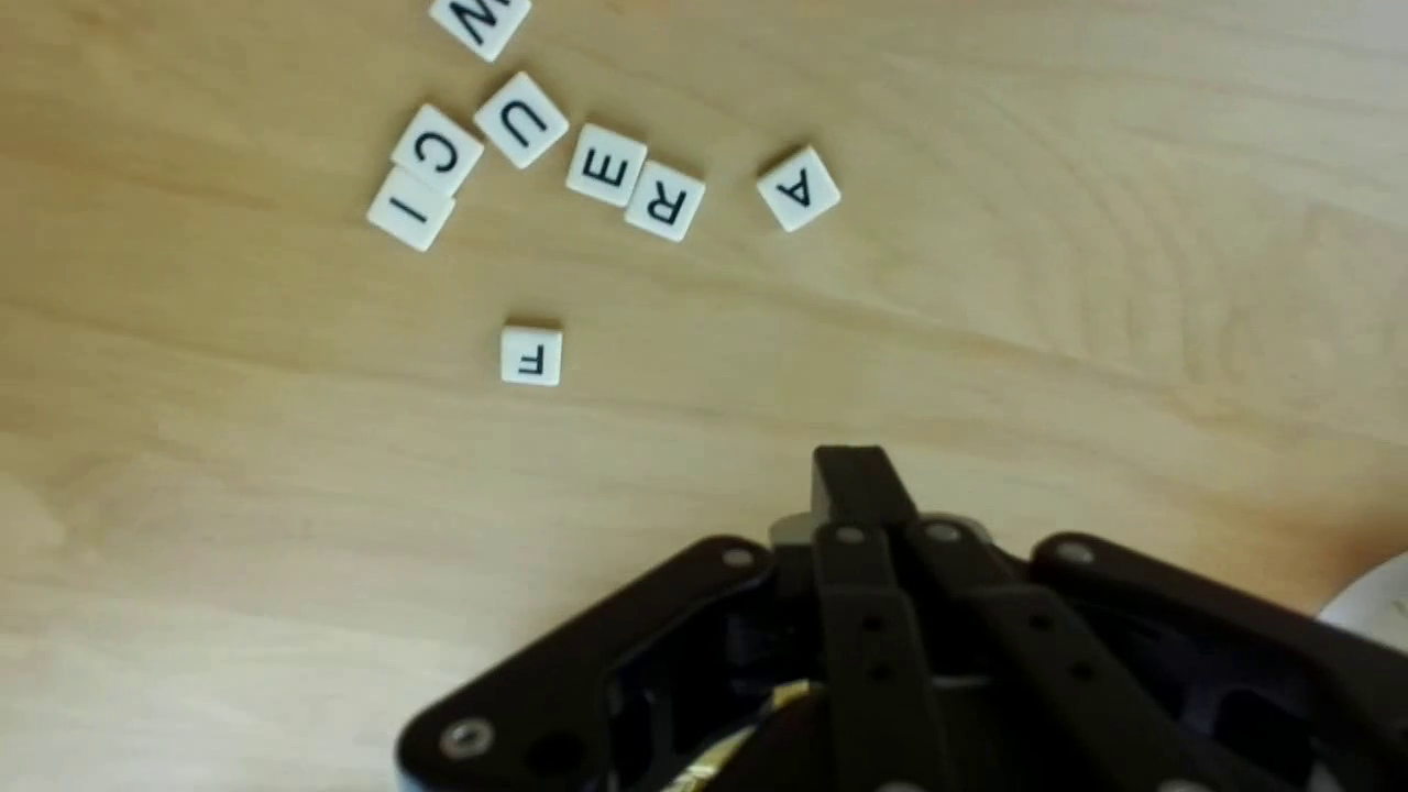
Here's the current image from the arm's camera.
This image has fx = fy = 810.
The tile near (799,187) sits 9 inches from the camera.
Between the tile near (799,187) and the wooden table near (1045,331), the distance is 4 inches.
